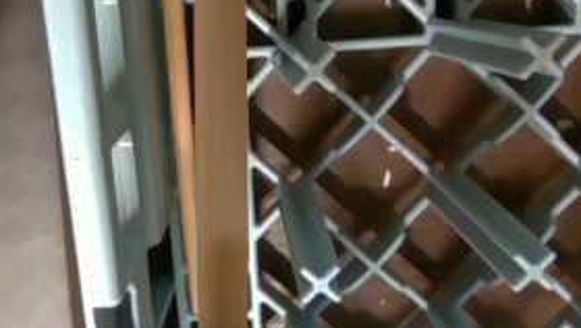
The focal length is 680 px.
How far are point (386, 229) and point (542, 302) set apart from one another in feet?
0.240

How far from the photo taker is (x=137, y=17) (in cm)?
19.3

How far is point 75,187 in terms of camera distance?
0.154 metres

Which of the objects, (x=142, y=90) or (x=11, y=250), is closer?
(x=142, y=90)

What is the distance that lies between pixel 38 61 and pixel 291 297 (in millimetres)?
131

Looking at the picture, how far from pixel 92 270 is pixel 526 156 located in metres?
0.172

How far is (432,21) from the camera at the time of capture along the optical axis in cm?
23.0

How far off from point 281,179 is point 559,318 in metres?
0.119

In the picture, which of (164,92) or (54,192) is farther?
(54,192)

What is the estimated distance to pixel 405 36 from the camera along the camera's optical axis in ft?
0.768

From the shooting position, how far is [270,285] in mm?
258

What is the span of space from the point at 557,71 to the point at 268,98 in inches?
3.76

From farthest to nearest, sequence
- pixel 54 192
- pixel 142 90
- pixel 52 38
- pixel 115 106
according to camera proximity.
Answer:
pixel 54 192 → pixel 142 90 → pixel 115 106 → pixel 52 38

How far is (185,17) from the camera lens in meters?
0.225

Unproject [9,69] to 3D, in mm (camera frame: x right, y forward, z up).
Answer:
(-105, 240, 35)

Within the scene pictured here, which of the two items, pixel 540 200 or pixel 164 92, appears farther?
pixel 540 200

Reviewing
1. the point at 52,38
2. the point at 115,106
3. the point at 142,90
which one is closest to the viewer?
the point at 52,38

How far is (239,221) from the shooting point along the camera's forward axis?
0.301 feet

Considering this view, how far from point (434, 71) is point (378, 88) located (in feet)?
0.074

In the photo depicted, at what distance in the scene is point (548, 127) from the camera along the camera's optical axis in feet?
0.780

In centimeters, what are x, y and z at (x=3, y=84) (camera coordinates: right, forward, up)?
(-10.8, 24.1, 3.0)

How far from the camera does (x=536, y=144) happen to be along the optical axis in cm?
26.2

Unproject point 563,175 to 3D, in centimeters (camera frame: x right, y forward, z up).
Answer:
(9.8, 26.0, -0.4)
